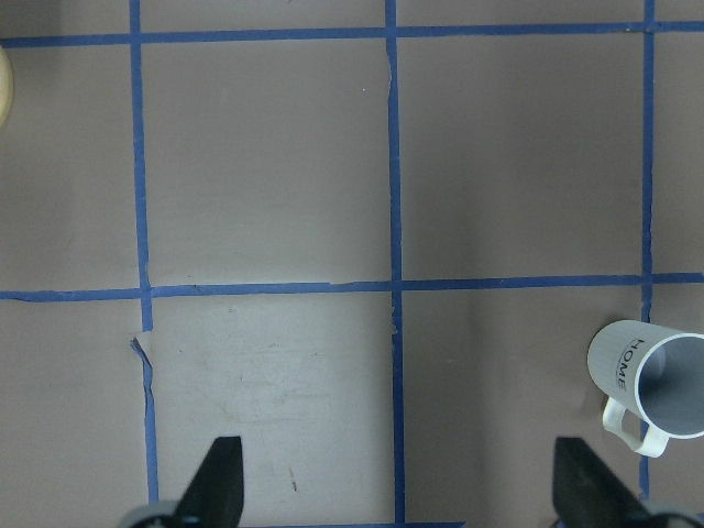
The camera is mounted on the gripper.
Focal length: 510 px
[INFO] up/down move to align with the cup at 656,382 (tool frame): Down by 0.089 m.
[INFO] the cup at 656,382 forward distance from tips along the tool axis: 0.316 m.
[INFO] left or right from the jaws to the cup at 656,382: Right.
